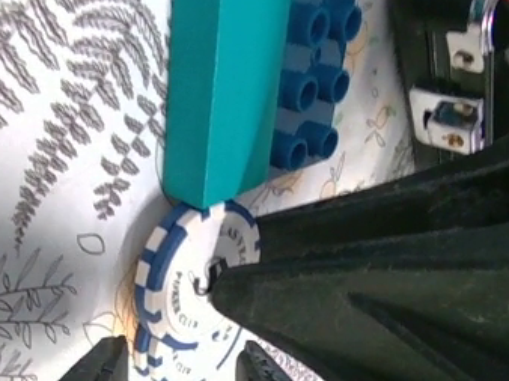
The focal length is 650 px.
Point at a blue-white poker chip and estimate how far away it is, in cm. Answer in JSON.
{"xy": [199, 238], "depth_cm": 15.9}
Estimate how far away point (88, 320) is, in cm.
15.4
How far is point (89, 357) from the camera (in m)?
0.127
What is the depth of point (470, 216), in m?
0.161
